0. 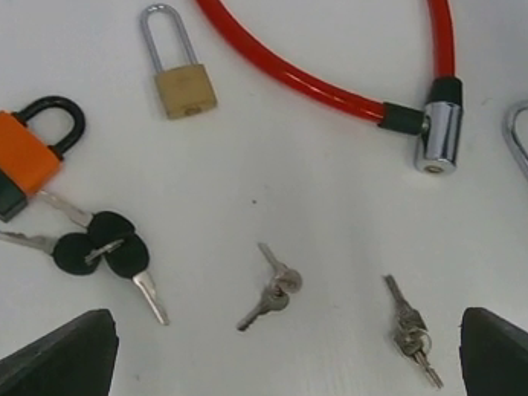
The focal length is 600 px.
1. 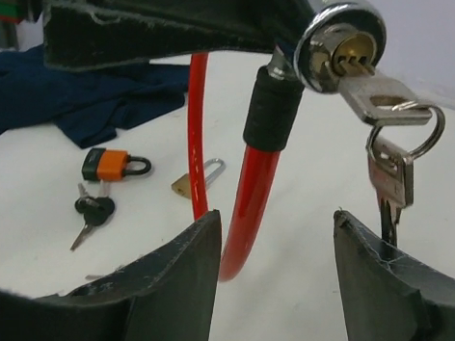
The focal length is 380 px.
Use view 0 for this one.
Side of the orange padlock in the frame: left.
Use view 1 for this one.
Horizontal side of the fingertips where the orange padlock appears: left
